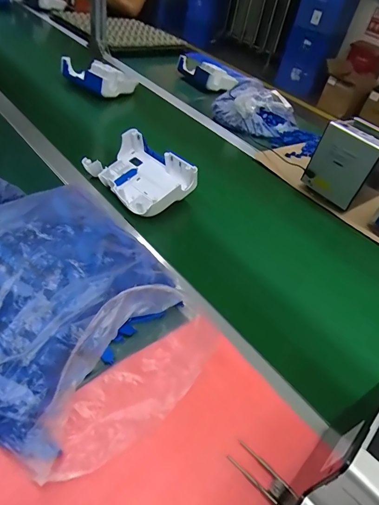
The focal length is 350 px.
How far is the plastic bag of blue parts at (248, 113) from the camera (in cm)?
96.2
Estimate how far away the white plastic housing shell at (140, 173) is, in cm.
64.7
